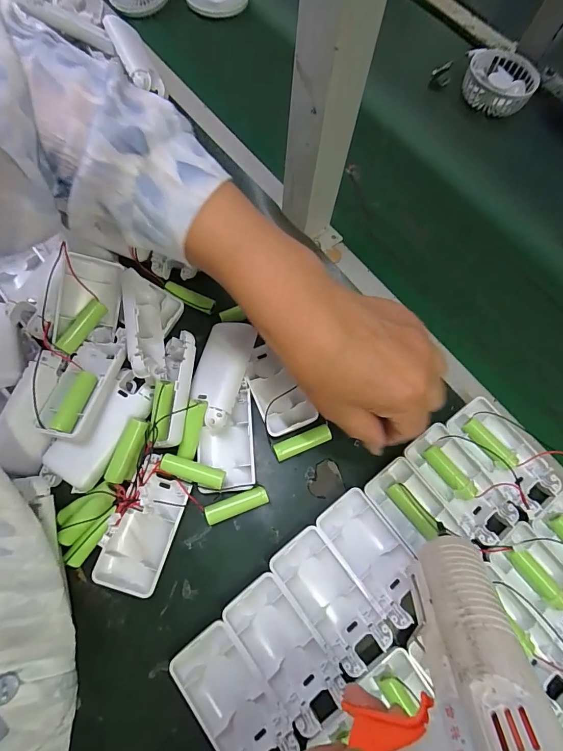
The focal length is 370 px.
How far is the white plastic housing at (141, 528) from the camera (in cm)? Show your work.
Opposite edges: (161, 477), (119, 592)
Actual size ≈ 9.4 cm
Size in pixels = √((161 - 119)² + (592 - 477)²) = 122 px
Depth = focal length × actual size / size in pixels = 370 × 9.4 / 122 = 28.5 cm
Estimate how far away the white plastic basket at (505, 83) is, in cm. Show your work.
Opposite edges: (462, 83), (540, 83)
Actual size ≈ 10.5 cm
Size in pixels = 540 - 462 = 78 px
Depth = focal length × actual size / size in pixels = 370 × 10.5 / 78 = 49.8 cm
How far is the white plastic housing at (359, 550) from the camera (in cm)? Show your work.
Opposite edges: (328, 508), (412, 623)
Actual size ≈ 10.9 cm
Size in pixels = √((412 - 328)² + (623 - 508)²) = 142 px
Depth = focal length × actual size / size in pixels = 370 × 10.9 / 142 = 28.4 cm
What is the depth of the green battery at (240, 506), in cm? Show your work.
Opposite edges: (204, 517), (267, 493)
Actual size ≈ 5.3 cm
Size in pixels = √((267 - 204)² + (517 - 493)²) = 67 px
Depth = focal length × actual size / size in pixels = 370 × 5.3 / 67 = 29.3 cm
